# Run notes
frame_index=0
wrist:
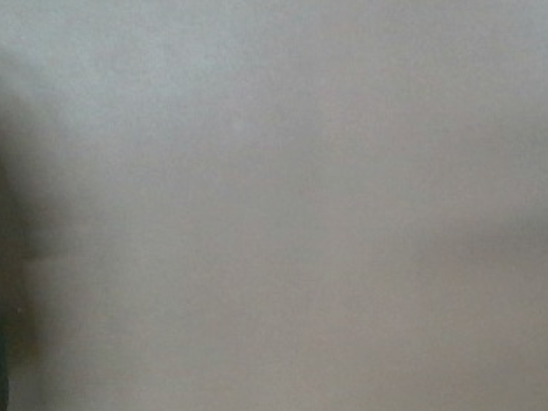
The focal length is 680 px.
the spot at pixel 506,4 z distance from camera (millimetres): 555
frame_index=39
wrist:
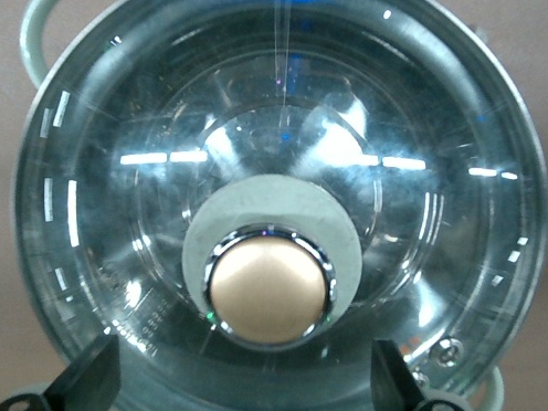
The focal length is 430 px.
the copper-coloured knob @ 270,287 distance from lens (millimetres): 137
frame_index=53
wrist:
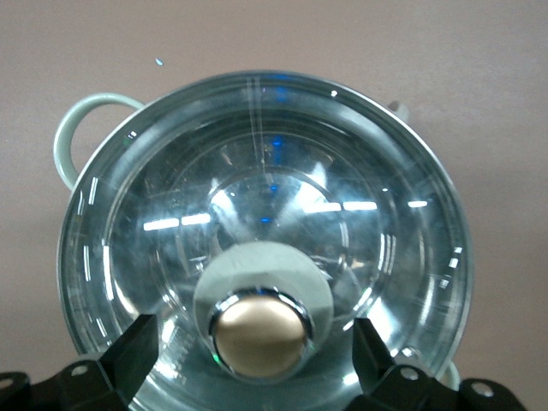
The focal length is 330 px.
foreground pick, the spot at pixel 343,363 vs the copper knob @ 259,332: copper knob @ 259,332
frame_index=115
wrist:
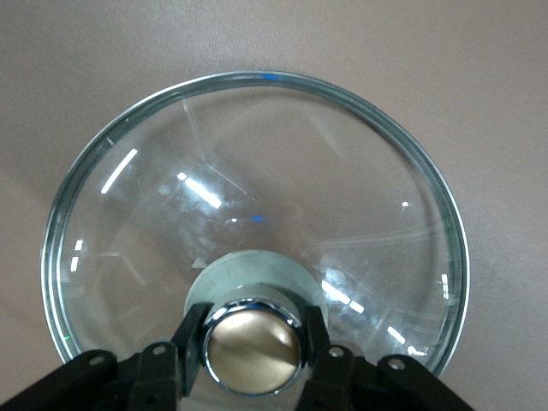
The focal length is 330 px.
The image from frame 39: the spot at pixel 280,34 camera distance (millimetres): 201
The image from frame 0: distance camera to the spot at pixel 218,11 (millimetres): 580
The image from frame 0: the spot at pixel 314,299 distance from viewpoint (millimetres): 616
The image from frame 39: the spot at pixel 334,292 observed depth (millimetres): 141
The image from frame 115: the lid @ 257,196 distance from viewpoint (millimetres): 208
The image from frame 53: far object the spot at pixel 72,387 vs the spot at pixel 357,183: spot at pixel 357,183
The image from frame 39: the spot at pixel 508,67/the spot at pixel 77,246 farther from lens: spot at pixel 508,67
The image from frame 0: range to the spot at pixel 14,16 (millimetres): 598
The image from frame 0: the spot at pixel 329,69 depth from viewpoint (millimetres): 579
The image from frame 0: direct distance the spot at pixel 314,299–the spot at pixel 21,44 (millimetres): 337
